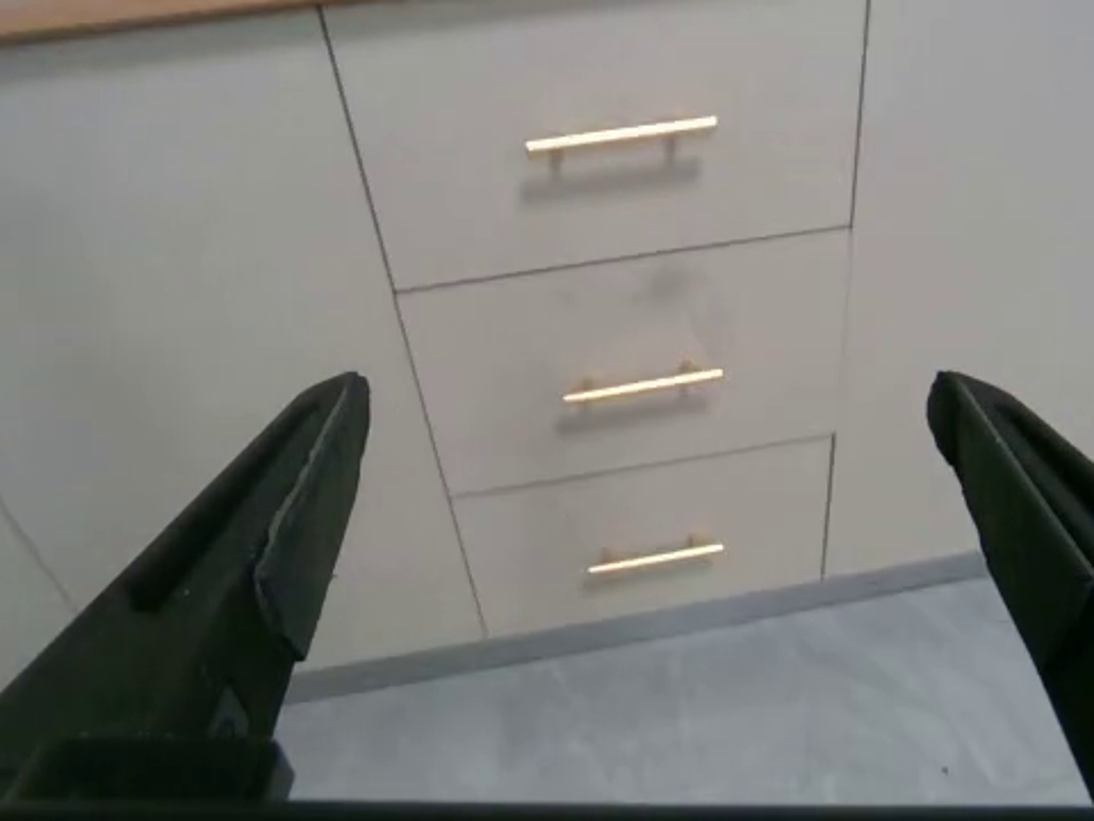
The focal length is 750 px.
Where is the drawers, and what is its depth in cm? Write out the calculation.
Location: (637, 343)
Opposite edges: (426, 397), (837, 330)
Span in the image = sqrt((837 - 426)^2 + (397 - 330)^2) = 416 px
Real span ≈ 39.2 cm
Depth = focal length * real span / span in the image = 750 * 39.2 / 416 = 70.7 cm
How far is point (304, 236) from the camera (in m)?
0.590
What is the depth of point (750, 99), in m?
0.593
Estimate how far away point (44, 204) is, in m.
0.547
